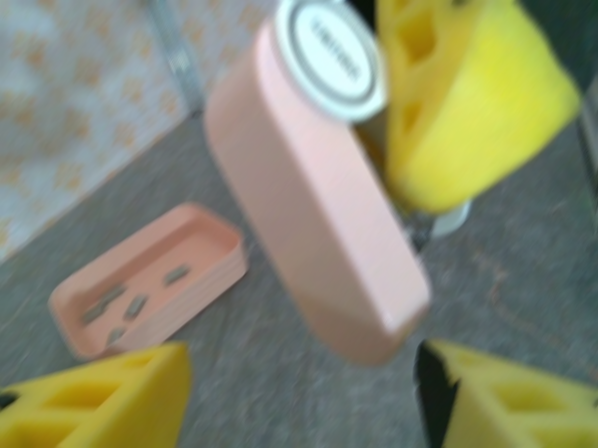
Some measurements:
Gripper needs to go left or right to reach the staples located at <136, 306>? left
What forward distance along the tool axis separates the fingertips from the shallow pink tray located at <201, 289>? 22.0cm
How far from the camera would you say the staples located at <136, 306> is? 38.7cm
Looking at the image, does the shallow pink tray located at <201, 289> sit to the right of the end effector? no
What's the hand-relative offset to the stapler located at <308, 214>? right by 0.1cm / up by 4.6cm / back by 1.2cm
